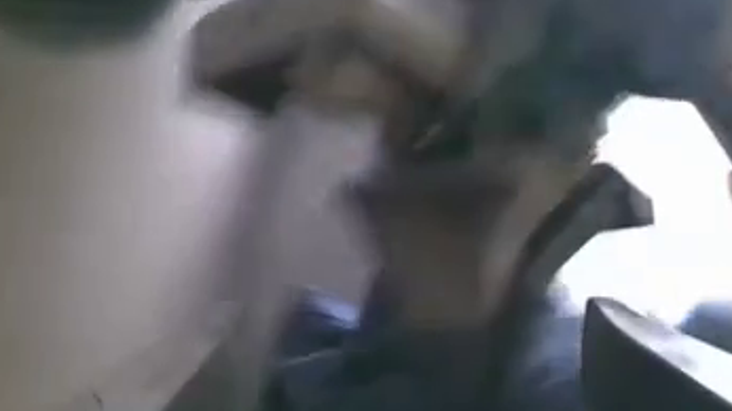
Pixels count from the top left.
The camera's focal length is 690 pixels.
From the camera, how far is pixel (x=462, y=240)? Answer in a sentence. Its depth is about 178 millimetres.
Tell me how far into the scene pixel (x=37, y=367) sits, measured from the camera. Answer in a sentence. Pixel (x=37, y=367) sits about 231 millimetres away.
Give me the range from the camera to pixel (x=92, y=24). Answer in a sentence. It's about 377 millimetres away.
distance from camera to pixel (x=259, y=208)? Tell me briefly. Roughly 327 millimetres.
Depth of pixel (x=240, y=51) from the viewer? Tell me briefly. 143 millimetres, roughly.
How far away does pixel (x=417, y=75) sit from the point where this was shot? Tell me briefly. Looks like 159 millimetres.
Depth to pixel (x=443, y=58), please. Tell me briefly. Looks like 158 millimetres.
Pixel (x=92, y=24) and pixel (x=37, y=367): distance? Tell me briefly. Best guess: 216 millimetres.
